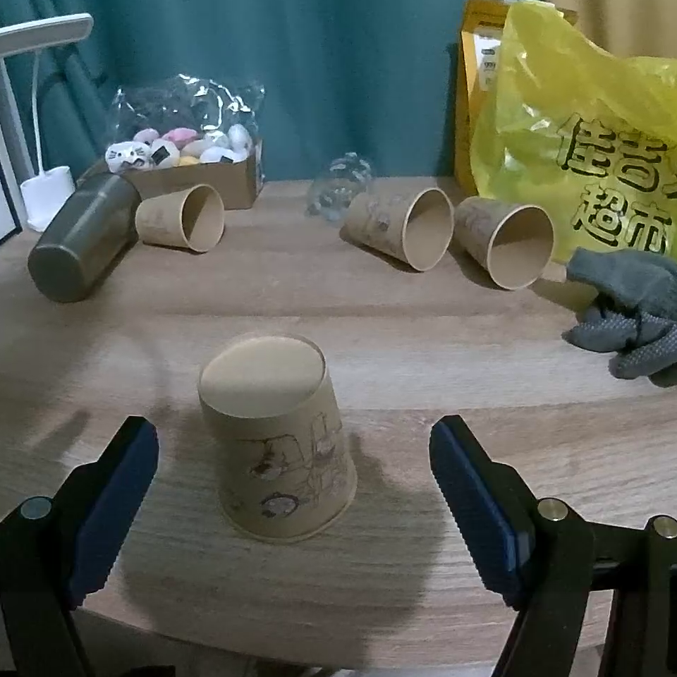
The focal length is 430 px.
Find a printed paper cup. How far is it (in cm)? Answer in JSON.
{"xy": [278, 445], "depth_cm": 15.4}
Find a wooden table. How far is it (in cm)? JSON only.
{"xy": [441, 336], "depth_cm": 29.7}
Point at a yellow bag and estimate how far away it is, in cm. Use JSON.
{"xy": [618, 152], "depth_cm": 30.3}
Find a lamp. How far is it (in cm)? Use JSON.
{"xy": [47, 198], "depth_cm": 58.6}
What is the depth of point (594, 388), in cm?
22.8
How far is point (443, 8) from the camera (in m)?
0.436
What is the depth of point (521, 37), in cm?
32.0
